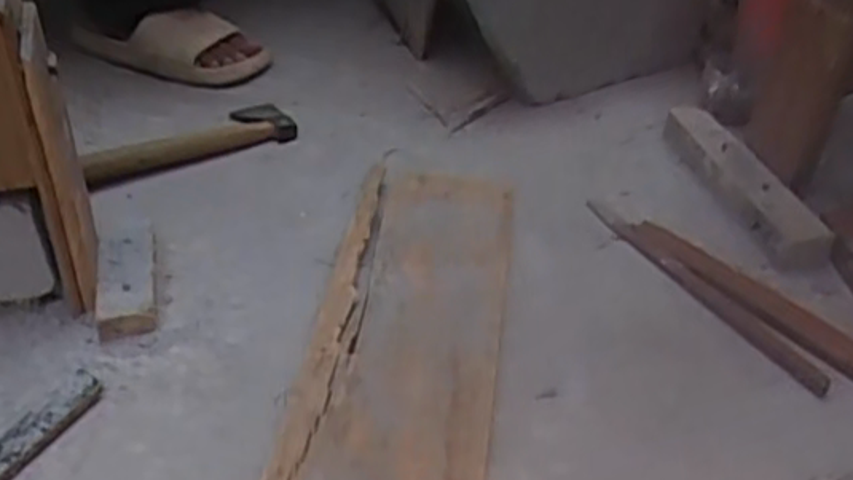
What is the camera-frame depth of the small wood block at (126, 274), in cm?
86.3
